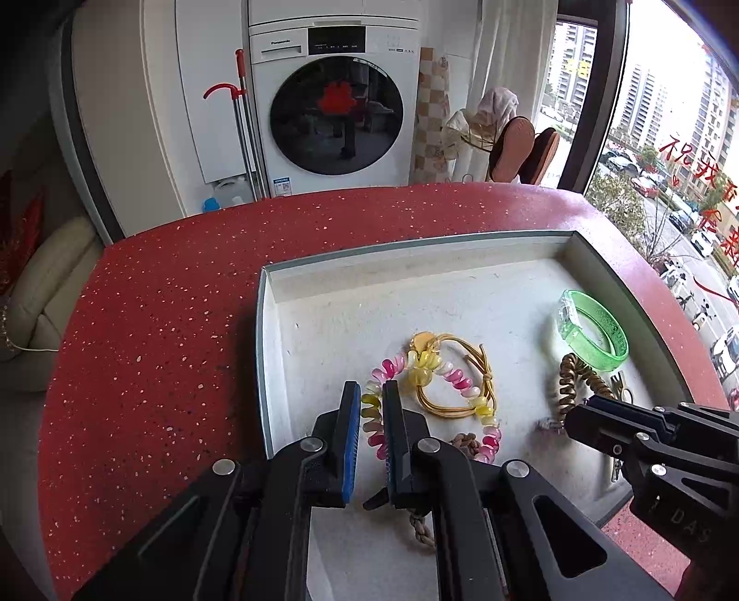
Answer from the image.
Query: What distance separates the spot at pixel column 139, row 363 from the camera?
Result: 162 mm
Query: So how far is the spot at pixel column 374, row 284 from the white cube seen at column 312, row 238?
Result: not in frame
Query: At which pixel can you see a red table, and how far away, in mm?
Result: column 153, row 352, 169 mm
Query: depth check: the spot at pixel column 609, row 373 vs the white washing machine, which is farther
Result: the white washing machine
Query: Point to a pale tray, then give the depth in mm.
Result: column 273, row 352, 158 mm
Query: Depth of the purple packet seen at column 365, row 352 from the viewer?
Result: not found
